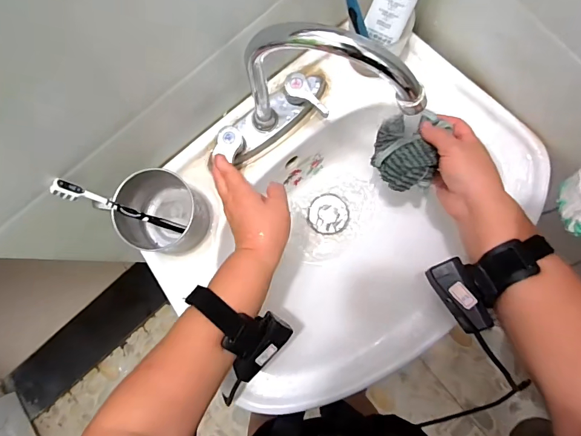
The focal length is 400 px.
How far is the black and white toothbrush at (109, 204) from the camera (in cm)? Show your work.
Edges: (51, 185), (183, 233)
Real size across the line of sight ≈ 15.9 cm
Apparent size = √((183 − 51)² + (233 − 185)²) = 140 px
Depth = focal length × real size / apparent size = 400 × 15.9 / 140 = 45.4 cm
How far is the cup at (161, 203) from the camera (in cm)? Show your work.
Edges: (110, 212), (212, 212)
Real size across the line of sight ≈ 12.4 cm
Apparent size = 212 − 110 = 102 px
Depth = focal length × real size / apparent size = 400 × 12.4 / 102 = 48.6 cm
